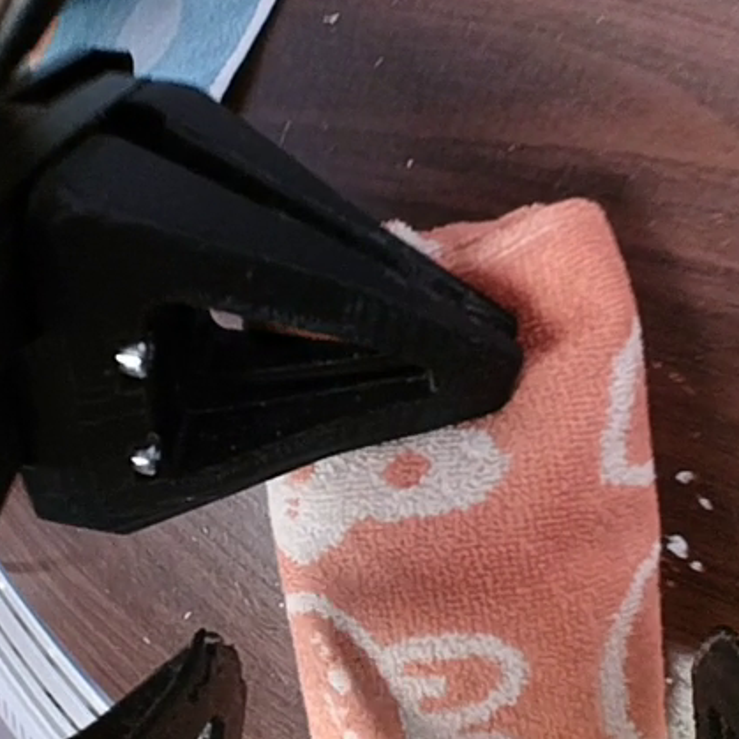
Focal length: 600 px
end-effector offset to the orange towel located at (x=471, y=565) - 0.001 metres to the right / 0.014 metres up / 0.013 metres forward
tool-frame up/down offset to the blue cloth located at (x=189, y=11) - 0.130 metres up
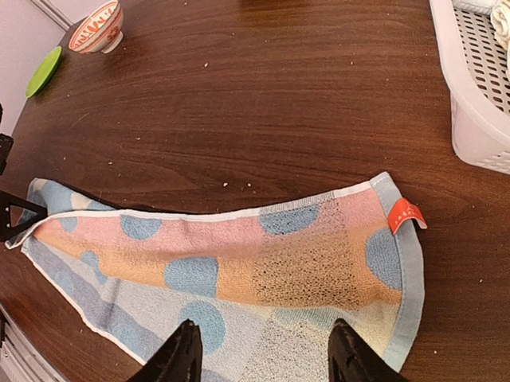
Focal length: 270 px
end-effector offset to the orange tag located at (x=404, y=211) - 0.095 metres to the right / 0.008 metres up / 0.081 metres forward
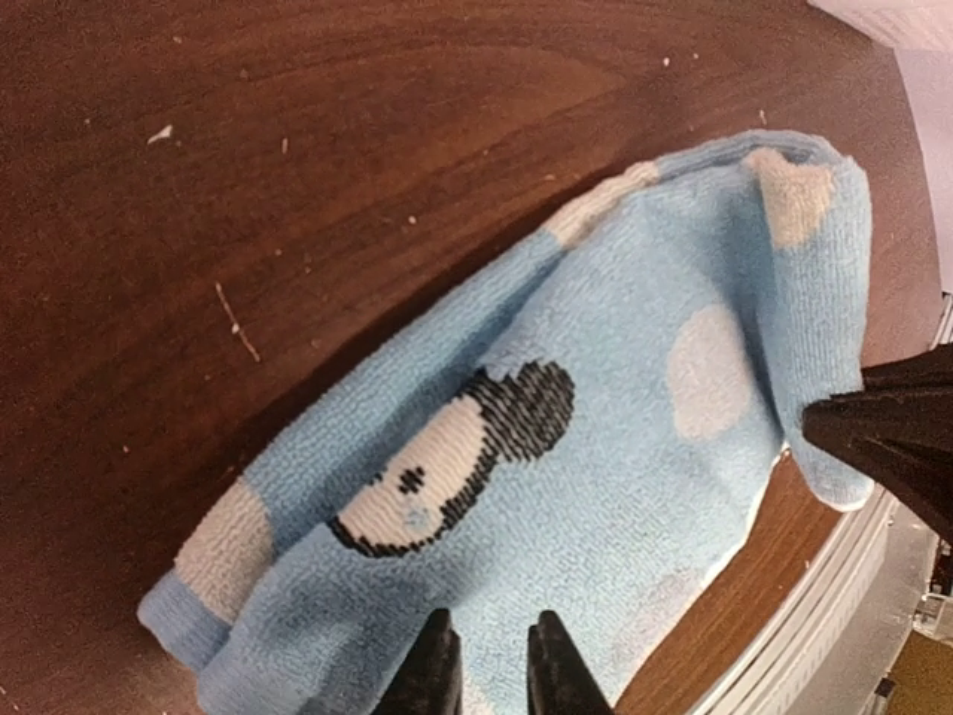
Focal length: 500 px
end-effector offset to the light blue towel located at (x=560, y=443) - 0.015 metres to the right / 0.023 metres up / 0.037 metres forward
